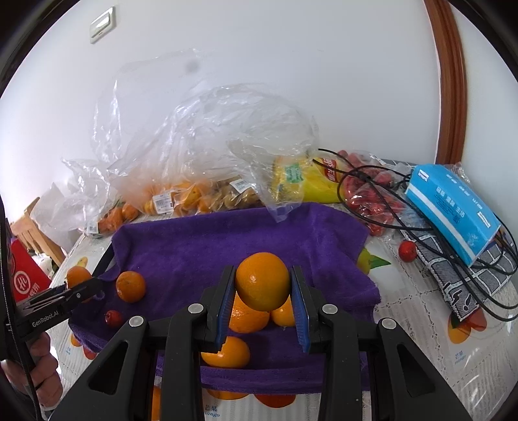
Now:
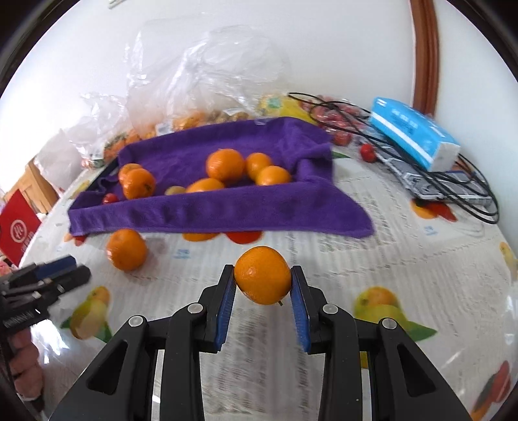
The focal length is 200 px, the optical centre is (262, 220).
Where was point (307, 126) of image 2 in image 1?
[338, 220]
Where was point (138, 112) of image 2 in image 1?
[128, 187]
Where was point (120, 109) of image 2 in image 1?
[107, 186]
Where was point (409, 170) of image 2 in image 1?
[451, 278]
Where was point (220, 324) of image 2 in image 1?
on the gripper
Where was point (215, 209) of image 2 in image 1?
[239, 384]
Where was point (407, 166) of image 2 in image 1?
[448, 268]
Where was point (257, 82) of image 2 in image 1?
[272, 153]
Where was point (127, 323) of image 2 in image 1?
on the gripper
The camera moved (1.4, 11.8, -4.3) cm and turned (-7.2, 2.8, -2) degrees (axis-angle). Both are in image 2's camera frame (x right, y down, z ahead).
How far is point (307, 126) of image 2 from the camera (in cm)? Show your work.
Same point in image 1: (338, 220)
Lens distortion: too large to triangulate
Estimated depth ≈ 28.0 cm
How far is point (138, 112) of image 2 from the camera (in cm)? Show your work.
Same point in image 1: (128, 187)
Lens distortion: too large to triangulate
Estimated depth ≈ 29.7 cm
